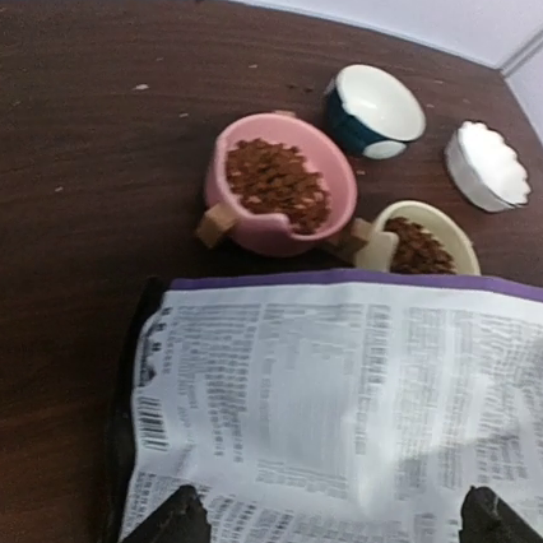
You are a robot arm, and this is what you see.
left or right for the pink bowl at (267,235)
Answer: left
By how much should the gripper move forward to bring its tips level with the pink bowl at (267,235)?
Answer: Approximately 241 millimeters.
